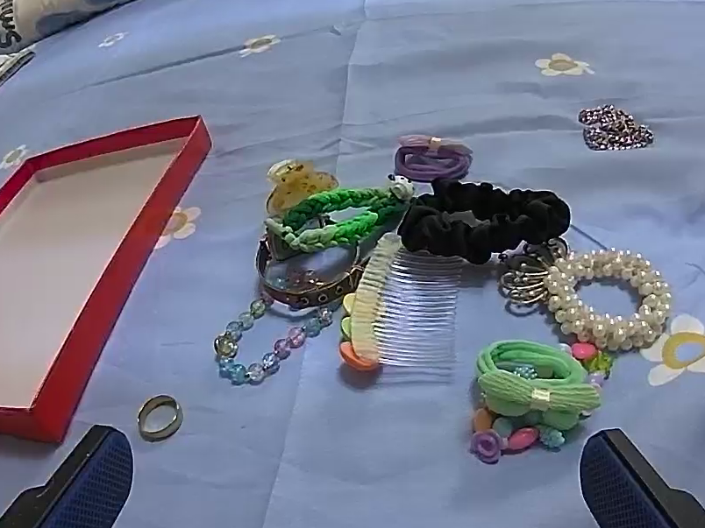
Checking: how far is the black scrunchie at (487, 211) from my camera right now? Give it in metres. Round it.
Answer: About 0.28 metres.
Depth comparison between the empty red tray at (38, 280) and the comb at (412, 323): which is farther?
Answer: The empty red tray.
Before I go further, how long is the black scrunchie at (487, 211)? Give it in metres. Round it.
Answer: About 0.08 metres.
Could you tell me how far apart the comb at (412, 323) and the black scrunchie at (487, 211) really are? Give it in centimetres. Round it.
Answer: About 8 centimetres.
